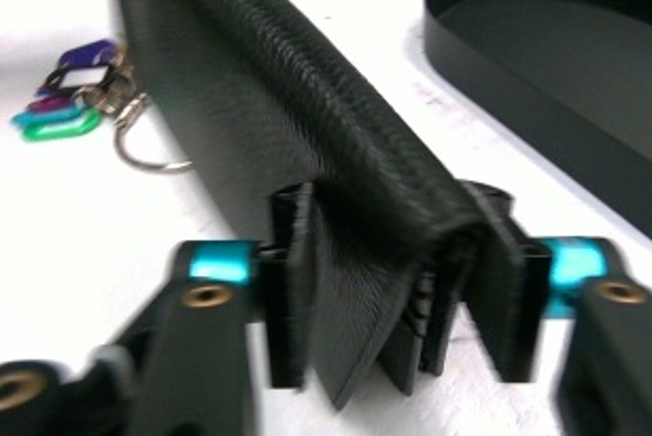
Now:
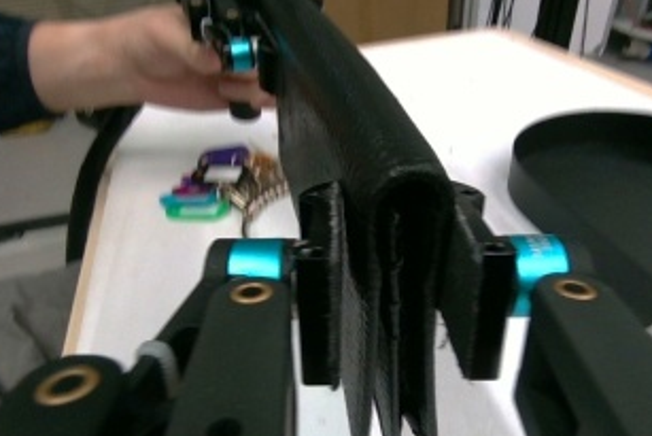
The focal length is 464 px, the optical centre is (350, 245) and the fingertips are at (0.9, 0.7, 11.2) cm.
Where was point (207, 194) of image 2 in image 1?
[69, 106]
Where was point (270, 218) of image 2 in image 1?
[151, 122]
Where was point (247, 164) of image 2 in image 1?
[114, 62]
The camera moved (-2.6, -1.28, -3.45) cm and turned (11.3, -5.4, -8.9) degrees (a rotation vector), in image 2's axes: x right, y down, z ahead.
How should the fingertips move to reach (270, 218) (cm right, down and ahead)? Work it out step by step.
Match in image 1: (151, 122)
Lens distortion: small
Without the rotation = (151, 122) rotated by (-11.3, 5.4, 8.9) degrees = (220, 195)
Parallax in x = 220 - 270 = -50 px
Pixels from centre = 220 - 350 = -130 px
Depth = (focal length × move right - pixels from centre × move ahead) / parallax = (464 × (-2.6) - (-130) × (-3.45)) / (-50) = (-1206.4 - 448.5) / (-50) = -1654.9 / (-50) = 33.1 cm
Right of the camera = (x - centre x) × depth / focal length = (270 - 350) × 33.1 / 464 = -5.7 cm
Down from the camera = (y - centre y) × depth / focal length = (218 - 245) × 33.1 / 464 = -1.9 cm
From the fingertips = (right, down, depth) - fingertips = (-5.7, -1.9, 33.1) - (0.9, 0.7, 11.2) = (-6.6, -2.6, 21.9) cm
If I closed now, would that point be between the fingertips? no
